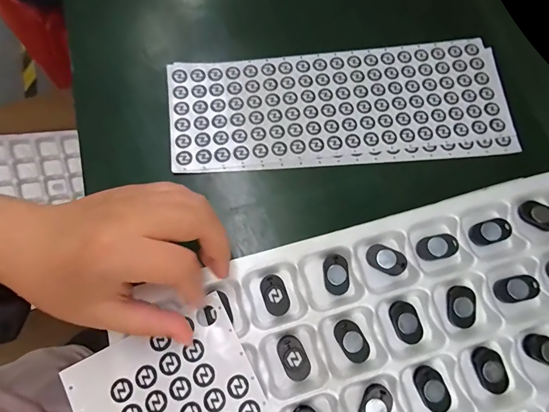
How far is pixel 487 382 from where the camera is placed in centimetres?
23.4

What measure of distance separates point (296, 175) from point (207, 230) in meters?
0.118

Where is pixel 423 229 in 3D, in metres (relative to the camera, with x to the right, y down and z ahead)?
(0.115, 0.018, 0.267)

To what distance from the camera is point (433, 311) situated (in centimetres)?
24.5

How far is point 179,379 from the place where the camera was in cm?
22.5

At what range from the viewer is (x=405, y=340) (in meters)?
0.241

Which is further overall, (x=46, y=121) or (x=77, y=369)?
(x=46, y=121)

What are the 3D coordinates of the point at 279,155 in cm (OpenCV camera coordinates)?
(0.4, -4.4, 30.4)

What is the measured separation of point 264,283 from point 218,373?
0.215 ft

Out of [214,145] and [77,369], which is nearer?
[77,369]

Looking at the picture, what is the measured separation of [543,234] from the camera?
0.270 metres

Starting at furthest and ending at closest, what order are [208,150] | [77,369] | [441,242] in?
[208,150] > [441,242] > [77,369]

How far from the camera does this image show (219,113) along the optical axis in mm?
314

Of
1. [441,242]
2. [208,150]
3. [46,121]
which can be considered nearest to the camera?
[441,242]

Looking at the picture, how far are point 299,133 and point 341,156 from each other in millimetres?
42

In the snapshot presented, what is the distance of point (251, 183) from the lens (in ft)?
0.971

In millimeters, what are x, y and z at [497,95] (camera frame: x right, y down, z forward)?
(206, -102, 319)

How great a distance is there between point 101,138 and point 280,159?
16.4 centimetres

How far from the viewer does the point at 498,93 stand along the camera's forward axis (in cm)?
31.9

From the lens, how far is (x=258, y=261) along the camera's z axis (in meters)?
0.251

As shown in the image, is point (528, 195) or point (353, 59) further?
point (353, 59)

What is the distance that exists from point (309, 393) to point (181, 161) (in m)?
0.205

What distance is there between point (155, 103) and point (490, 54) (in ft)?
1.058
